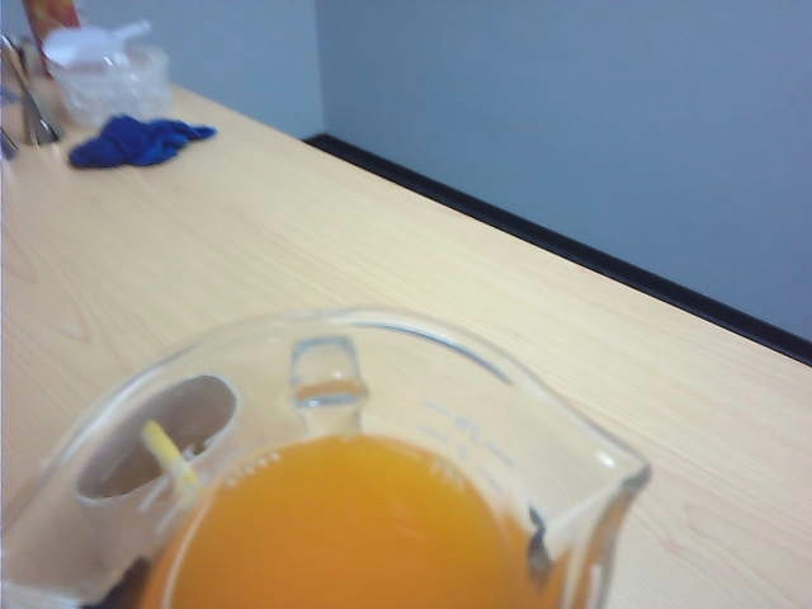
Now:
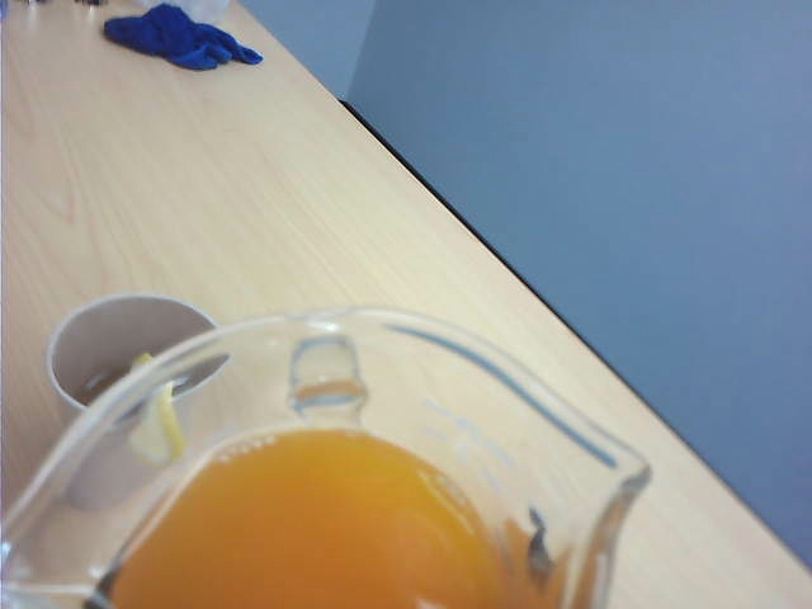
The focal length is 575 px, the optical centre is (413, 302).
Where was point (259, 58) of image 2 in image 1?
[214, 131]
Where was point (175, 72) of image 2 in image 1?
[142, 173]
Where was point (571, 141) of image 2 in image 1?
[544, 82]
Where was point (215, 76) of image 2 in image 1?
[178, 162]
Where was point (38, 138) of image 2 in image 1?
[41, 279]
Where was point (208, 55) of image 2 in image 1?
[166, 146]
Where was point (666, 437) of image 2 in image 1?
[706, 332]
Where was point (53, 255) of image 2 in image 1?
[82, 375]
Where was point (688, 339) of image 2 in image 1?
[733, 226]
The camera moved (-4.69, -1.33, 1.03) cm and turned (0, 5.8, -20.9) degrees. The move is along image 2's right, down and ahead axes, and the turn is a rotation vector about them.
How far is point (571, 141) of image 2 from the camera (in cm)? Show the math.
Match in image 1: (544, 82)
Lens distortion: small
With the camera's turn undone = (544, 82) rotated by (0, -5.8, 20.9) degrees = (553, 137)
Parallax in x = 553 - 571 = -18 px
Pixels from centre = 553 - 413 = 140 px
Depth = (focal length * move right - pixels from centre * move ahead) / parallax = (575 * (-4.69) - 140 * 1.03) / (-18) = (-2696.75 - 144.2) / (-18) = -2840.95 / (-18) = 157.8 cm
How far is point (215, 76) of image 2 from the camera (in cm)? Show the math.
Match in image 1: (178, 162)
Lens distortion: small
With the camera's turn undone = (178, 162) rotated by (0, -5.8, 20.9) degrees = (178, 67)
Parallax in x = 178 - 215 = -37 px
Pixels from centre = 178 - 413 = -235 px
Depth = (focal length * move right - pixels from centre * move ahead) / parallax = (575 * (-4.69) - (-235) * 1.03) / (-37) = (-2696.75 - (-242.05)) / (-37) = -2454.7 / (-37) = 66.3 cm
